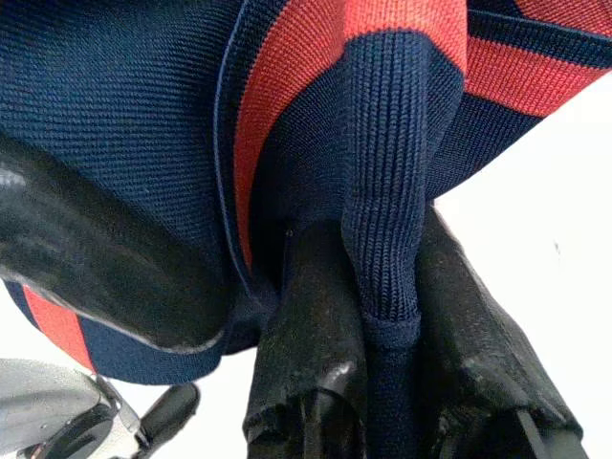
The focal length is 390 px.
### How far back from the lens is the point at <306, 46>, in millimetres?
70 mm

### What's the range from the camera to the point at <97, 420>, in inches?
14.2 in

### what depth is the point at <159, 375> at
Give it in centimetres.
10.4 cm

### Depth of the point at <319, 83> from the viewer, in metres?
0.074 m

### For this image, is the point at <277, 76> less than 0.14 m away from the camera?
yes

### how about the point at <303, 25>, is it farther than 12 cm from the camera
no

